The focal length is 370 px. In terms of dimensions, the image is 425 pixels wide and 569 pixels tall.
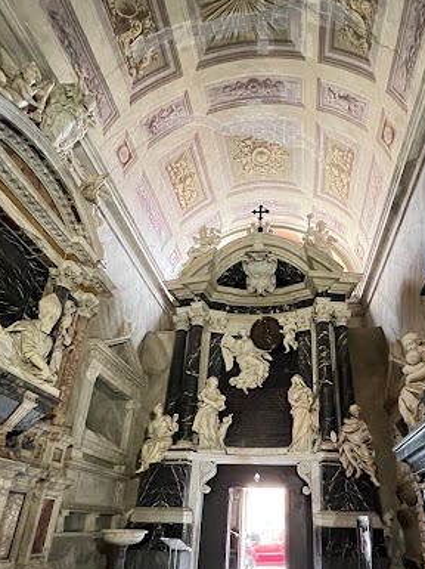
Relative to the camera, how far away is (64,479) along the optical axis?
14.7 ft

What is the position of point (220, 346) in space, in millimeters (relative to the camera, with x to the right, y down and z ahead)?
(216, 1463, 8119)

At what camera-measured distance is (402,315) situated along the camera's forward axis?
5.94 metres

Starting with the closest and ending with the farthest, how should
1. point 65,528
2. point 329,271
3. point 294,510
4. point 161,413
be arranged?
point 65,528, point 294,510, point 161,413, point 329,271

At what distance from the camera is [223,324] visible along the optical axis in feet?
27.7

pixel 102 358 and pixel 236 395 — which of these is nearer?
pixel 102 358

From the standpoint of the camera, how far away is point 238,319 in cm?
852

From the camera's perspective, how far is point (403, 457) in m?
3.11

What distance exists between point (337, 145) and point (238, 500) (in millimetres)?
8269

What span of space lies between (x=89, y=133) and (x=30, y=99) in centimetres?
187

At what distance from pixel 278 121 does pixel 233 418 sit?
6407 millimetres

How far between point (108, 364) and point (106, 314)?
37.2 inches

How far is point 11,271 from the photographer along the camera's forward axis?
4.52 m

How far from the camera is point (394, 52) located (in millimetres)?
6048

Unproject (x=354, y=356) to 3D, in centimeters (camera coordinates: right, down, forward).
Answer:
(307, 160, 746)

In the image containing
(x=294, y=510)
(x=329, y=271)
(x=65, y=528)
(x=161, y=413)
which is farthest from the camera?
(x=329, y=271)

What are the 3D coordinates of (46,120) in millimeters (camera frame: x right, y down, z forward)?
(-2021, -1934, 5386)

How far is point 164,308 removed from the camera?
30.5 feet

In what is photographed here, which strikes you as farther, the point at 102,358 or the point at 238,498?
the point at 238,498

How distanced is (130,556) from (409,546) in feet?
14.4

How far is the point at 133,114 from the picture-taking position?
767cm

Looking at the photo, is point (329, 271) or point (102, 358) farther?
point (329, 271)

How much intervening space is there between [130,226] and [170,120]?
7.56 feet
